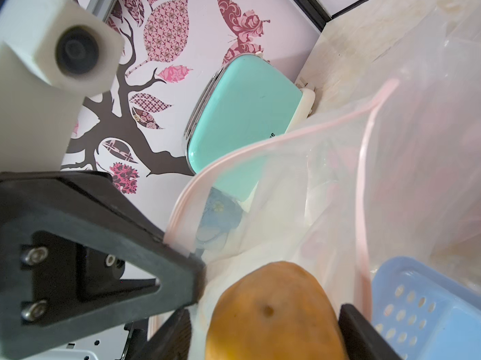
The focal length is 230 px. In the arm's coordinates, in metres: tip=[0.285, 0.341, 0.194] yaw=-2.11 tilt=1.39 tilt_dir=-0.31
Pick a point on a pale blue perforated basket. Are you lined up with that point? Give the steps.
Pale blue perforated basket: pixel (480, 355)
Spot straight below the gripper: (265, 320)
Error right in the image ~ 0.030 m
Error up in the image ~ 0.011 m, after correcting for the viewing angle (in raw pixels, the point is below the landing spot)
Image right, in the arm's axes = (cos(yaw), sin(yaw)) = (cos(-2.11), sin(-2.11)) = (-0.513, -0.858)
Image up, in the arm's axes = (-sin(yaw), cos(yaw)) = (0.858, -0.513)
Move = error right * image right + error up * image up = 0.030 * (-0.513, -0.858) + 0.011 * (0.858, -0.513) = (-0.006, -0.031) m
Goal = tip + move = (0.285, 0.341) + (-0.006, -0.031) = (0.279, 0.310) m
Distance to move = sqrt((-0.006)**2 + (-0.031)**2) = 0.032 m
Lined up (within 0.02 m)? 0.032 >= 0.02, so no
